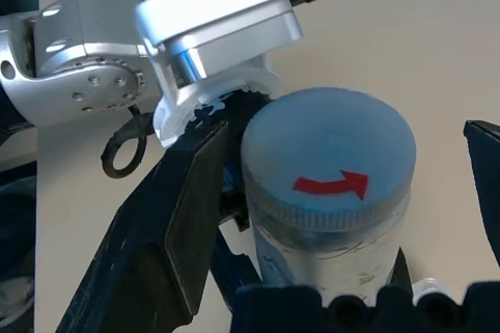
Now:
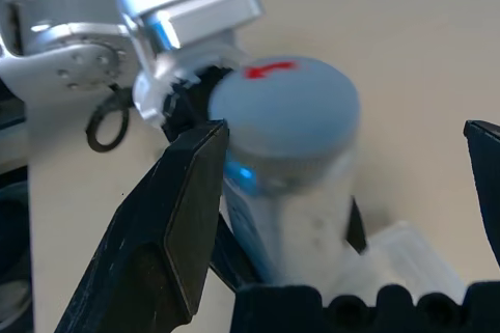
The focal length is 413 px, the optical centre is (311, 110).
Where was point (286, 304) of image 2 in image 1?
on the gripper
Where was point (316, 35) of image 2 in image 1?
[342, 54]
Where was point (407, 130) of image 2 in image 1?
[437, 163]
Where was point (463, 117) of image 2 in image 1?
hidden
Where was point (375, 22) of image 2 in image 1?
[402, 42]
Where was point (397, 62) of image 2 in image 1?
[427, 87]
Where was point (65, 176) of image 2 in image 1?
[77, 199]
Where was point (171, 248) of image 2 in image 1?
on the gripper
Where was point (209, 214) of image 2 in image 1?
on the gripper
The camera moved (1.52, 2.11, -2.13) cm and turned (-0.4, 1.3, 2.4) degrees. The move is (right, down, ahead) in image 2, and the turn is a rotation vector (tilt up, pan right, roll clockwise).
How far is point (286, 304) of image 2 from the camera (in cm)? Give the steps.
Match in image 1: it moves with the camera, so can't triangulate
Depth ≈ 6.1 cm
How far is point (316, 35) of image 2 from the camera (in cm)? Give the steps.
Match in image 1: (342, 54)
Lens distortion: small
Corrected for the turn = (342, 54) rotated by (0.4, -1.3, -2.4) degrees = (330, 50)
Disparity in y = 50 - 35 = 15 px
Pixels from centre = 50 - 110 = -60 px
Depth = (focal length * move down - pixels from centre * move ahead) / disparity = (413 * 2.11 - (-60) * (-2.13)) / 15 = (871.43 - 127.8) / 15 = 743.63 / 15 = 49.6 cm
